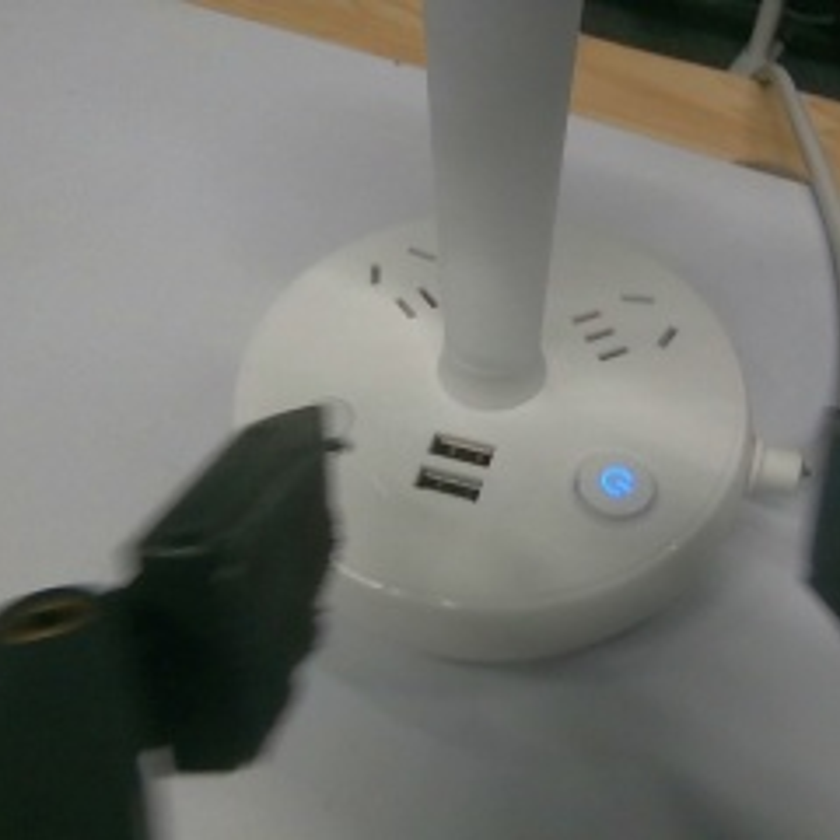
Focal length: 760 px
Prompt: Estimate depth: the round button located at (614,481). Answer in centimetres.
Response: 15.5 centimetres

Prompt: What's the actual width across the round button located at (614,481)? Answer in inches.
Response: 0.6 inches

